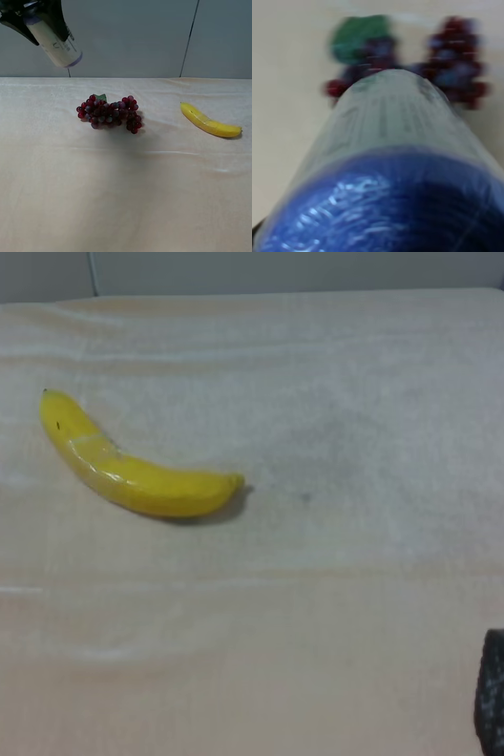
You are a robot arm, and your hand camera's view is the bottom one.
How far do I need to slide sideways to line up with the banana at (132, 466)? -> Left by 5.4 cm
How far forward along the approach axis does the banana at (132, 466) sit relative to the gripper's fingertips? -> 32.6 cm
